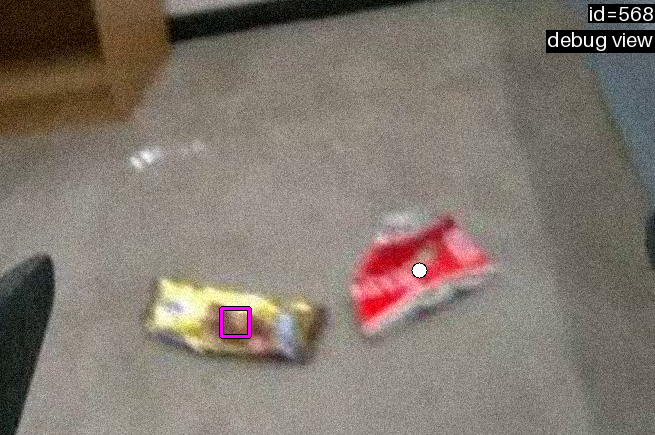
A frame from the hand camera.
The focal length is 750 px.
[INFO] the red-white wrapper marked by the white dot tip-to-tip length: 15.1 cm
